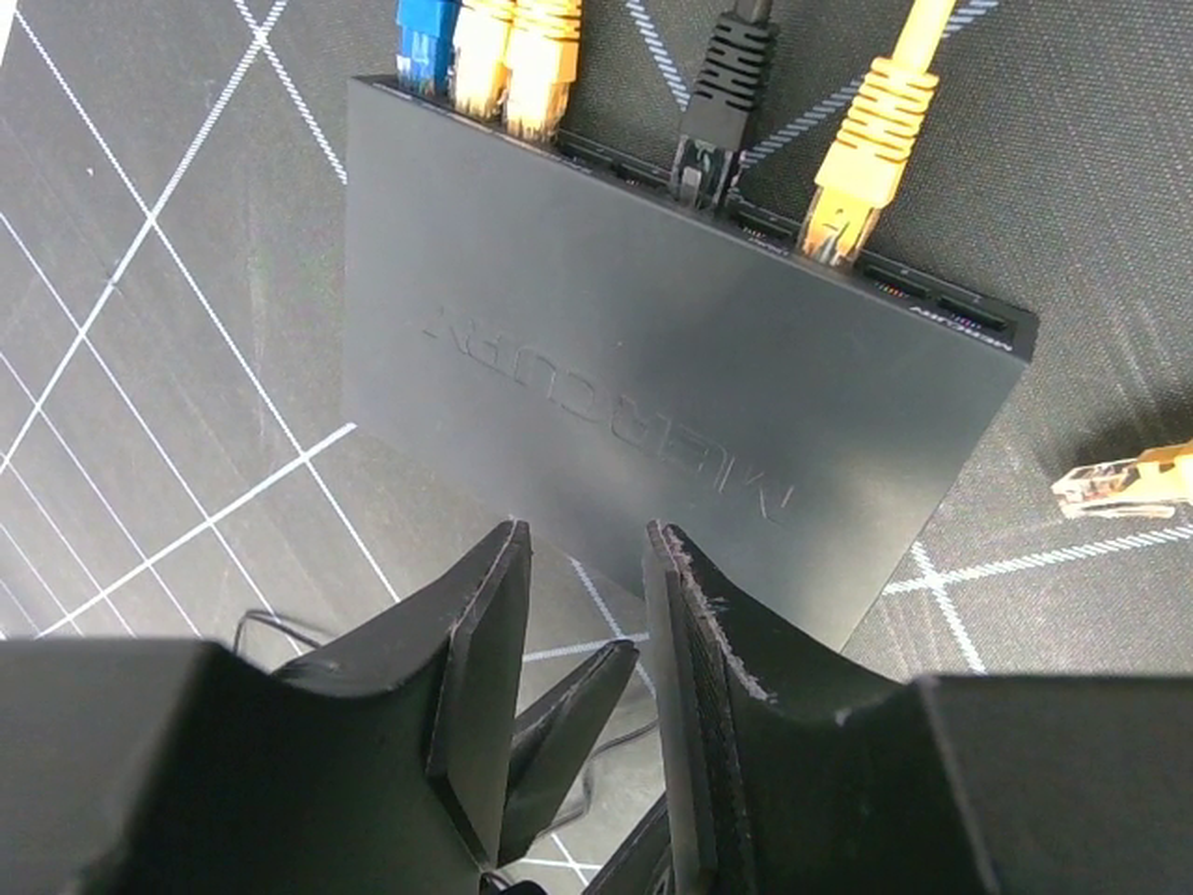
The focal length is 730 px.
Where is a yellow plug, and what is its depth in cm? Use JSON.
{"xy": [860, 176], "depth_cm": 12.9}
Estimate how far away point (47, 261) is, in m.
0.336
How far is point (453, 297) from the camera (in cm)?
18.2
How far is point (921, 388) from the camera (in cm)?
13.4
